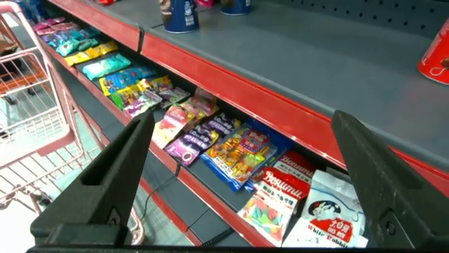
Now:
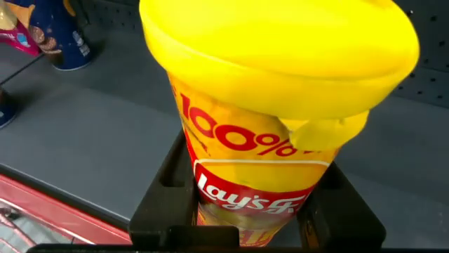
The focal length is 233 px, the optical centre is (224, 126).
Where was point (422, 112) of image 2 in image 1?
out of view
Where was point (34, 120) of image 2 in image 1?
[209, 31]
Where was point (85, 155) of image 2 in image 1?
[246, 50]
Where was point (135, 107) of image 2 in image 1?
[280, 36]
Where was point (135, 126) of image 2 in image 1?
[281, 44]
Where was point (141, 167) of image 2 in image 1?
[288, 62]
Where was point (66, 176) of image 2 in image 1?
[234, 55]
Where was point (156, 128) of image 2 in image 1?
[299, 48]
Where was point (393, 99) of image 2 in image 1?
out of view
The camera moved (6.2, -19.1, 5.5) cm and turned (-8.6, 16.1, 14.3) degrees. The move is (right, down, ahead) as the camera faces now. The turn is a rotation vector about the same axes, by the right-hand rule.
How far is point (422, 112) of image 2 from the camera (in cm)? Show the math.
In image 1: out of view, so can't triangulate
Estimated depth ≈ 33.2 cm
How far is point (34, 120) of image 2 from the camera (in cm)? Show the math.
In image 1: (209, 31)
Lens distortion: small
With the camera's turn undone = (209, 31) rotated by (8.6, -16.1, -14.3) degrees = (104, -5)
Parallax in y = -5 - 120 = -125 px
Pixels from centre = -5 - 126 = -131 px
Depth = (focal length · move down - pixels from centre · move ahead) / parallax = (233 · (-19.1) - (-131) · 5.5) / (-125) = (-4450.3 - (-720.5)) / (-125) = -3729.8 / (-125) = 29.8 cm
